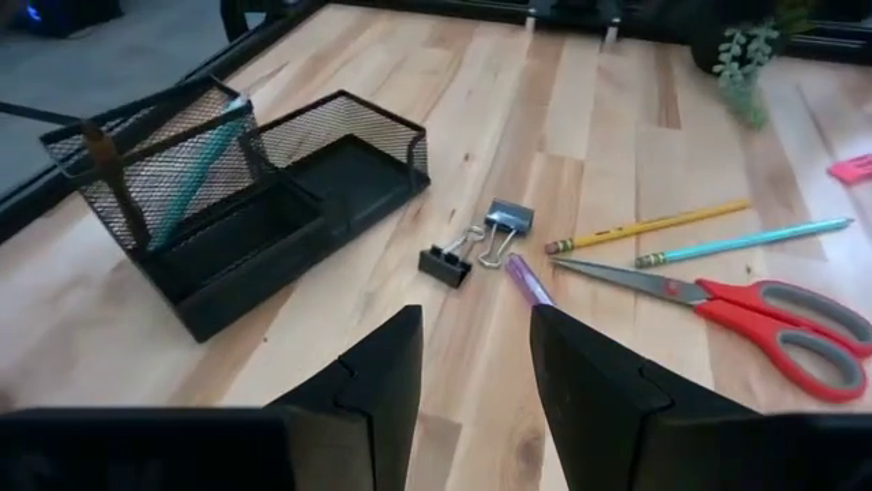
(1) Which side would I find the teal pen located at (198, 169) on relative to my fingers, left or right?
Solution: left
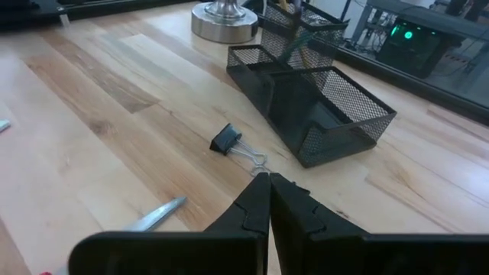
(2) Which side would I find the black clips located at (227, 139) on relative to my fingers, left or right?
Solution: left
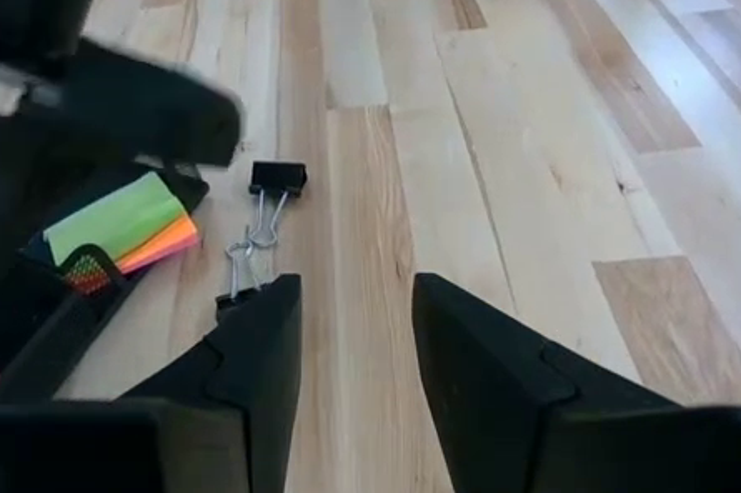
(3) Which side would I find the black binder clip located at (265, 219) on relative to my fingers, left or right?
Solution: left
